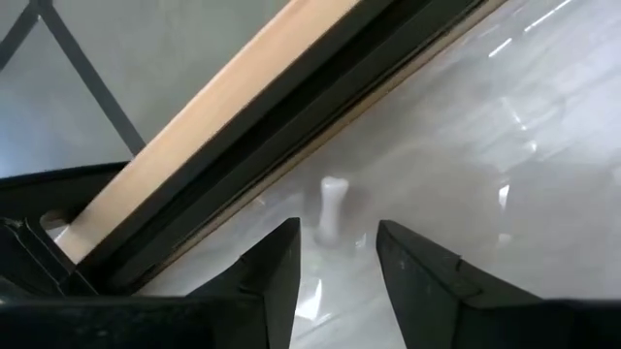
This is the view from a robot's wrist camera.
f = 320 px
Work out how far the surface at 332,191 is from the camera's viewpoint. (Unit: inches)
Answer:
4.4in
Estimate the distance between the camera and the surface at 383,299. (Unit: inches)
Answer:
4.4in
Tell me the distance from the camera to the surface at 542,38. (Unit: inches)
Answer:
3.4in
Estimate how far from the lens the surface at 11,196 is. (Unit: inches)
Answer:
4.9in
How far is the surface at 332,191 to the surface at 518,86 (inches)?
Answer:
2.5in
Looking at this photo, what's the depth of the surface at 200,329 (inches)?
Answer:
1.4in
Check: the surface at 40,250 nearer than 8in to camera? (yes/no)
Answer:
yes
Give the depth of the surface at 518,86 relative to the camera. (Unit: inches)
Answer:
3.5in
